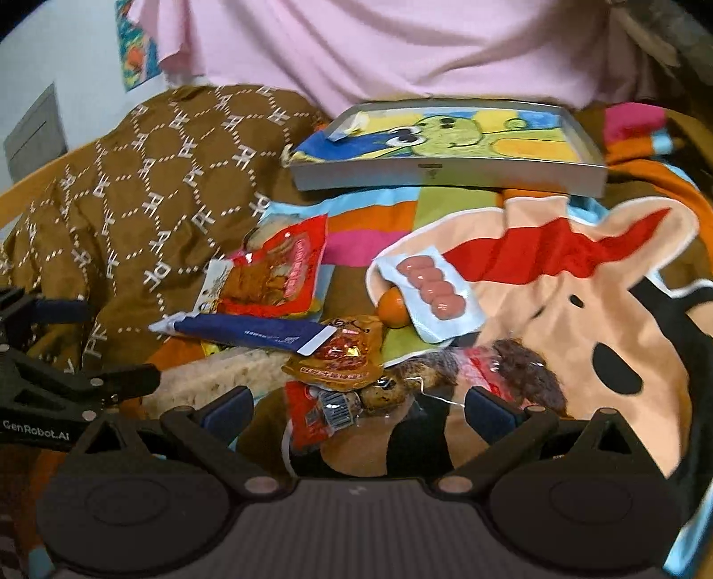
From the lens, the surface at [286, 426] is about 19.1 cm away.
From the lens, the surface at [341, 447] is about 17.7 cm away.
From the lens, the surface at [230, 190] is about 37.0 cm away.
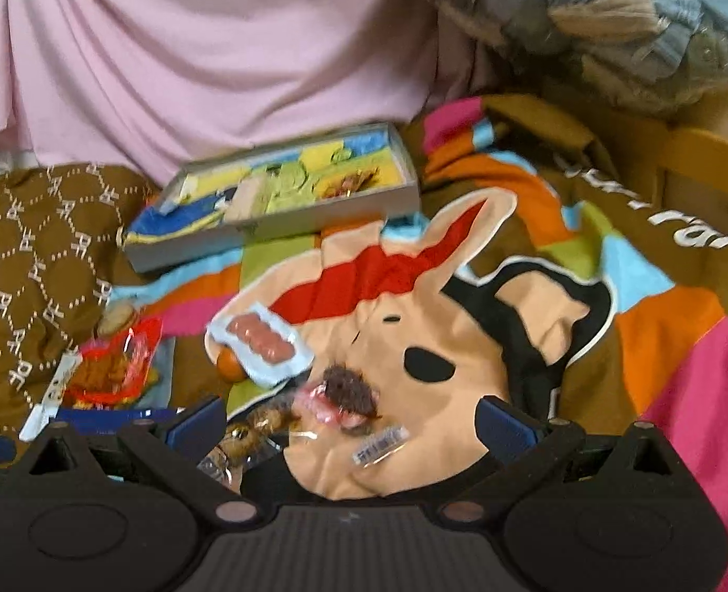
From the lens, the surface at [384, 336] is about 29.2 cm away.
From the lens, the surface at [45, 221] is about 39.6 cm away.
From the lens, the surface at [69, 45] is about 41.3 cm away.
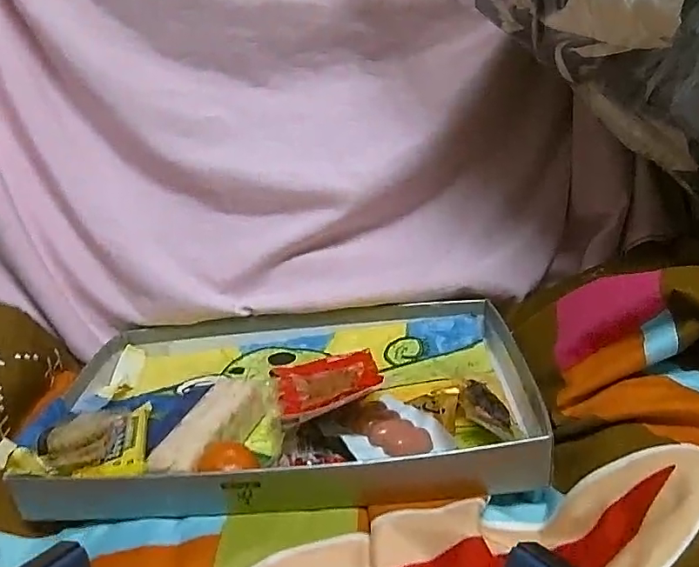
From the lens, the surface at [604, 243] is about 59.2 cm away.
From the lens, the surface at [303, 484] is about 35.5 cm away.
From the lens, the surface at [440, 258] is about 60.4 cm away.
